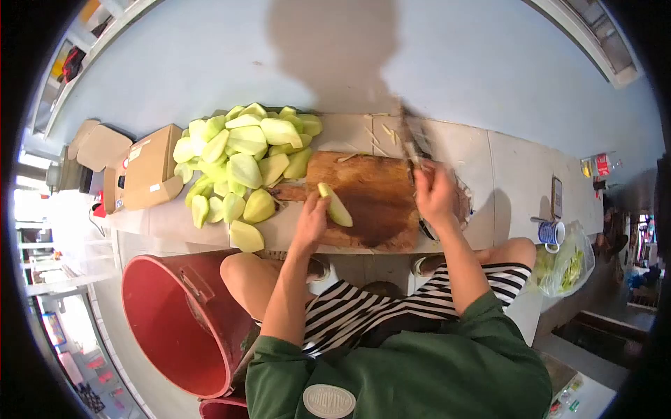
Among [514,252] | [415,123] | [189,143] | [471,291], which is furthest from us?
[189,143]

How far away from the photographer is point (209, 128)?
43.8 centimetres

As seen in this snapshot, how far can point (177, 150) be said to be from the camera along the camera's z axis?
1.605 ft

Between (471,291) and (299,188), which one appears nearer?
(471,291)

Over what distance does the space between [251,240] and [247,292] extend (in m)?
0.167

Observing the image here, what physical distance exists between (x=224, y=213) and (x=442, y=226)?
1.728 ft

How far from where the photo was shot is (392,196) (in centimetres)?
51.6

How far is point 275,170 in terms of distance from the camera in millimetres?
525

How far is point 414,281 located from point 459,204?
459 millimetres

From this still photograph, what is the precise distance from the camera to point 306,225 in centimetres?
38.6

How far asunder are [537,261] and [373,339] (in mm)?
842

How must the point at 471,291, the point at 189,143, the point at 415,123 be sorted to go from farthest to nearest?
1. the point at 189,143
2. the point at 471,291
3. the point at 415,123

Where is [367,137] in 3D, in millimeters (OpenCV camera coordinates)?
(63, -192, 564)

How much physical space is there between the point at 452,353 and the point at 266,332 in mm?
319

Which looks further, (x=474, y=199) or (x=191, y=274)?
(x=474, y=199)

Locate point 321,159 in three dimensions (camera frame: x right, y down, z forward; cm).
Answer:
(-5.7, -12.1, 53.0)

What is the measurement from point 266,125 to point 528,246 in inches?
29.85

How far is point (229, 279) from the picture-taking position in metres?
0.380

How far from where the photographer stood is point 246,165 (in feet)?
1.567

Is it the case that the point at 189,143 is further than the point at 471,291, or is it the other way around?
the point at 189,143

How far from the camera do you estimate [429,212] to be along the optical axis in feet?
1.185

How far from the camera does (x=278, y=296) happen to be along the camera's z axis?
1.122 ft

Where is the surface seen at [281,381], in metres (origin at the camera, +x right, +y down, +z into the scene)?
(-0.094, 0.260, 0.233)
